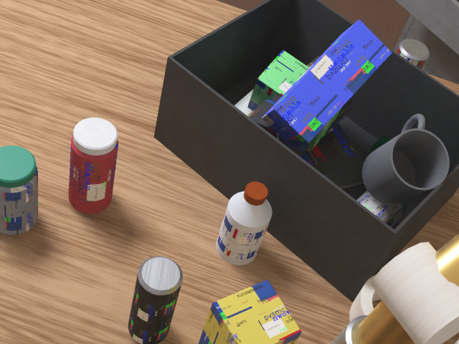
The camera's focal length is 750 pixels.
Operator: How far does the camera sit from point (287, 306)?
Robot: 104.0 centimetres
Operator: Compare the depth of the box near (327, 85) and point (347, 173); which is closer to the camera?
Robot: The box near (327, 85)
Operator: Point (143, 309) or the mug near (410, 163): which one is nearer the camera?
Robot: Point (143, 309)
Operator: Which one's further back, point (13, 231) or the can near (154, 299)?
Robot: Point (13, 231)
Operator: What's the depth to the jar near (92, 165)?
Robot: 98.7 centimetres
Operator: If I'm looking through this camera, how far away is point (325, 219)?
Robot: 101.4 centimetres
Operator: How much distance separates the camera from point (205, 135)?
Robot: 109.8 centimetres
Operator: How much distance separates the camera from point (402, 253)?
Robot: 53.3 centimetres
